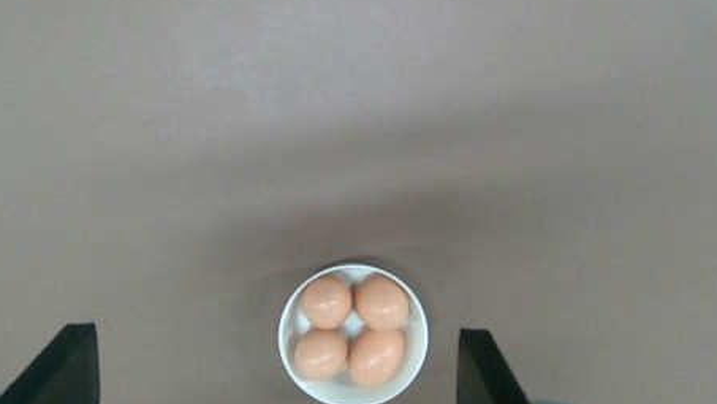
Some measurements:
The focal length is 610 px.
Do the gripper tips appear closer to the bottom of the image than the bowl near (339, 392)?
no

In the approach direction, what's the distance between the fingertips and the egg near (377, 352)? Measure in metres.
about 0.309 metres

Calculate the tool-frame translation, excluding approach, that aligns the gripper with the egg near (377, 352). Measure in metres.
right by 0.057 metres, then down by 0.165 metres

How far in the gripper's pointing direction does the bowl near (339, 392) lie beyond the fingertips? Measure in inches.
about 12.6 inches

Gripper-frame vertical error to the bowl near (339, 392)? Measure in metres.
down by 0.205 metres

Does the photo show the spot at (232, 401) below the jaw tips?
yes

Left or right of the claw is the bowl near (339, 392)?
right

